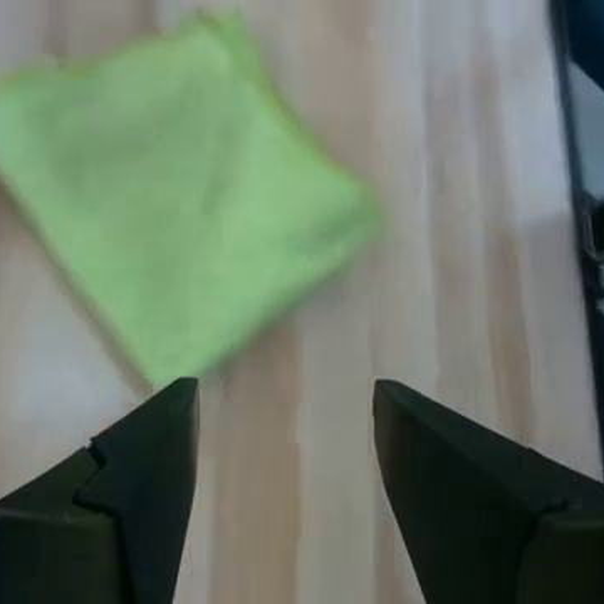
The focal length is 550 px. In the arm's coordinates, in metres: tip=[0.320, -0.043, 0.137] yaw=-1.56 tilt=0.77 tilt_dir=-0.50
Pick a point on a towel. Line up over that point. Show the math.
Towel: pixel (175, 202)
Spot straight below the gripper: (125, 441)
Gap right in the image ≈ 0.014 m
Gap up in the image ≈ 0.110 m
Image right, in the arm's axes = (cos(yaw), sin(yaw)) = (cos(-1.56), sin(-1.56)) = (0.011, -1.000)
Image up, in the arm's axes = (-sin(yaw), cos(yaw)) = (1.000, 0.011)
Move = gap right × image right + gap up × image up = 0.014 × (0.011, -1.000) + 0.110 × (1.000, 0.011) = (0.110, -0.013) m
Goal = tip + move = (0.320, -0.043) + (0.110, -0.013) = (0.430, -0.056) m
Length of the move = √(0.110² + (-0.013)²) = 0.111 m
Lined up before moving (within 0.02 m)? 0.111 ≥ 0.02, so no
